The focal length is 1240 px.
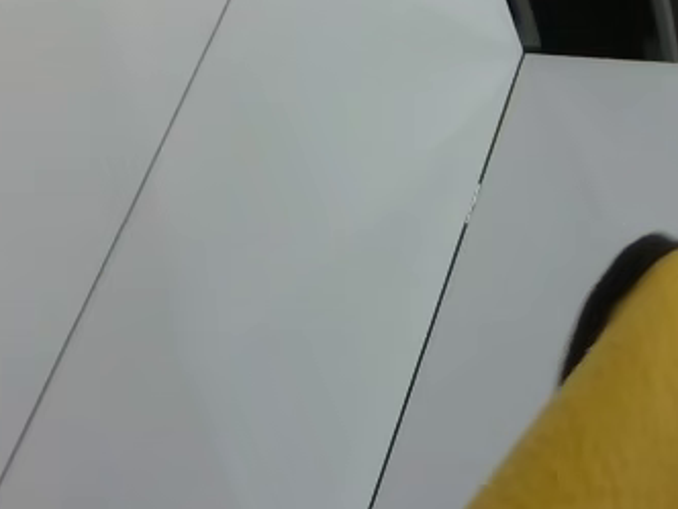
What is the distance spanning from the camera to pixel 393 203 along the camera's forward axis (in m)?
0.958

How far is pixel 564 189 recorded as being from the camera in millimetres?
1091

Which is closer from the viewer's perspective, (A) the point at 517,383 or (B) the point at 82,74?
(B) the point at 82,74

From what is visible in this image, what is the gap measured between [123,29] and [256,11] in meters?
0.130

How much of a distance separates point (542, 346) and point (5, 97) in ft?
1.822

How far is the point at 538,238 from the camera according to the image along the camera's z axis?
3.503ft

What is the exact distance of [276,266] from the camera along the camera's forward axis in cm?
81.0

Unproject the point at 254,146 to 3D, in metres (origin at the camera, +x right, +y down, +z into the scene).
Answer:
(-0.052, -0.067, 0.775)

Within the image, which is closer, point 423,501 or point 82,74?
point 82,74

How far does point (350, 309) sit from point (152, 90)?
28.3 centimetres

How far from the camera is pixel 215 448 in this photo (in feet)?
2.506

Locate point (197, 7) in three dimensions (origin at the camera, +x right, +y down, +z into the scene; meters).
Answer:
(-0.080, -0.138, 0.710)

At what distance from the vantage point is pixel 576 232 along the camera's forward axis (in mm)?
1065

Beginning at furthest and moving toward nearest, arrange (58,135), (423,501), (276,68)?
(423,501) → (276,68) → (58,135)

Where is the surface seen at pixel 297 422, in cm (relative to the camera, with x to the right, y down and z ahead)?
(-2.9, 11.6, 85.2)

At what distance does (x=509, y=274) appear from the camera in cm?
105.3

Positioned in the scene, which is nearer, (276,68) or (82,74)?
(82,74)

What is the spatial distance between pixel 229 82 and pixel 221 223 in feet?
0.274

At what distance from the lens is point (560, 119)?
1134mm

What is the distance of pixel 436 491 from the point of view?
0.959 metres

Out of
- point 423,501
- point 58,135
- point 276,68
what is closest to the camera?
point 58,135

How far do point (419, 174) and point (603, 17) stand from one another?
2227 millimetres
